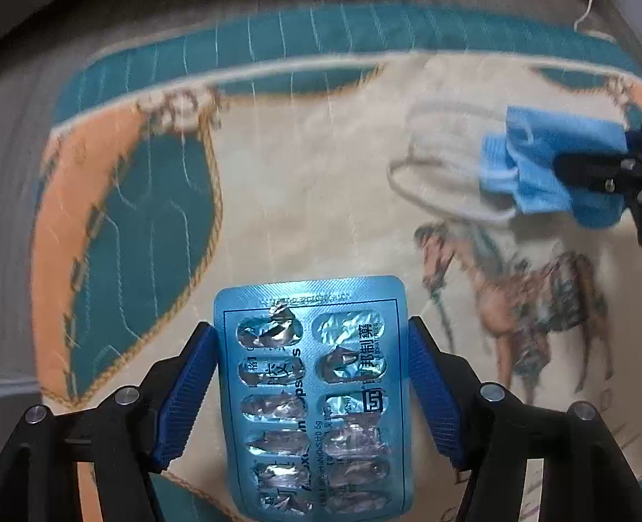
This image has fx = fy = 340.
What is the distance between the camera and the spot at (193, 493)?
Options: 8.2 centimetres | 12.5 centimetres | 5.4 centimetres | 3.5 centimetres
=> 12.5 centimetres
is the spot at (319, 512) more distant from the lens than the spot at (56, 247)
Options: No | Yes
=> No
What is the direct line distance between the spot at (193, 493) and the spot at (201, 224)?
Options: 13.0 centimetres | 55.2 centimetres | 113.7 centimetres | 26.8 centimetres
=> 13.0 centimetres
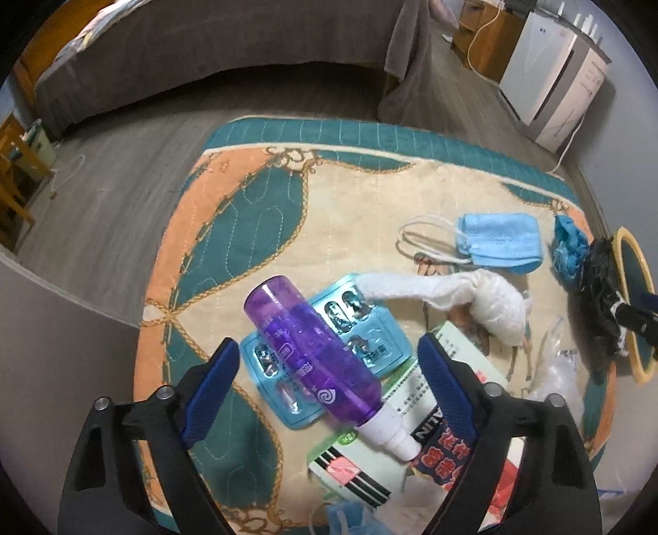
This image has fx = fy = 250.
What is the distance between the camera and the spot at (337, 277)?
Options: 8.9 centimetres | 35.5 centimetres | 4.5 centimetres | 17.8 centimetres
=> 17.8 centimetres
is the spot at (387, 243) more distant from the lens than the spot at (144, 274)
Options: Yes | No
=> No
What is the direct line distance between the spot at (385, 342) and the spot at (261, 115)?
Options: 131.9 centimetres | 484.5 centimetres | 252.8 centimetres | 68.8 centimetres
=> 68.8 centimetres
